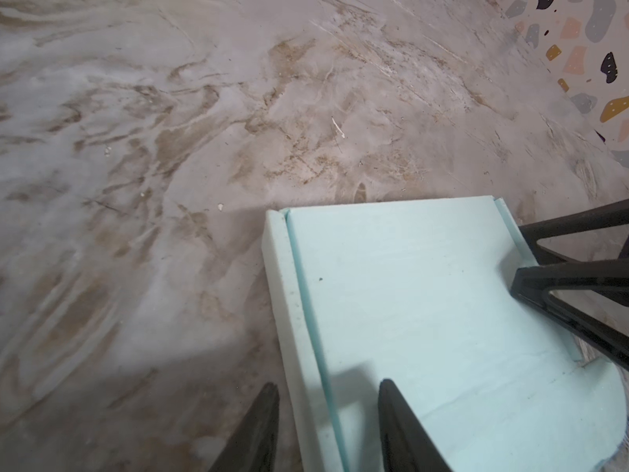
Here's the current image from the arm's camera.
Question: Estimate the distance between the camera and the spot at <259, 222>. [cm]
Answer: 15.3 centimeters

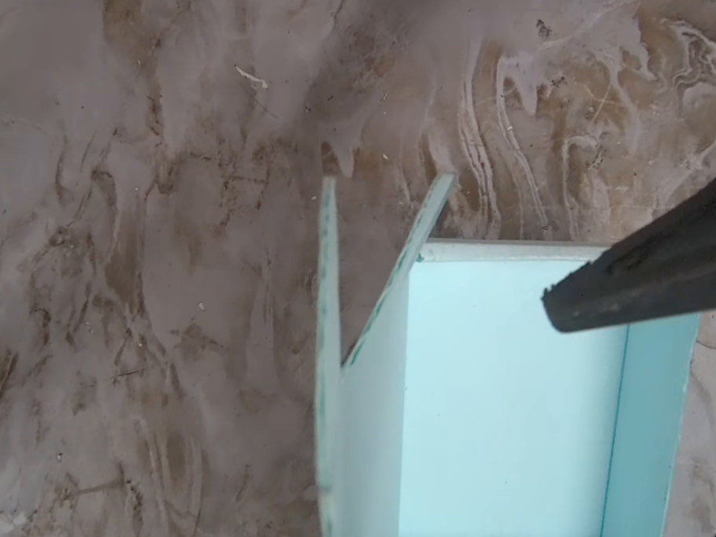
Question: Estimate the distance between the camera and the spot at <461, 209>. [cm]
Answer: 26.5 centimeters

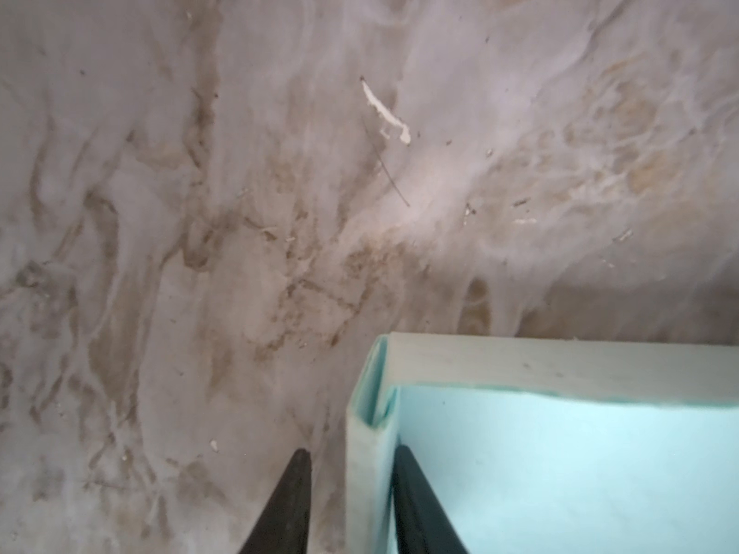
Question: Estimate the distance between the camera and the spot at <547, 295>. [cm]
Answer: 8.7 centimeters

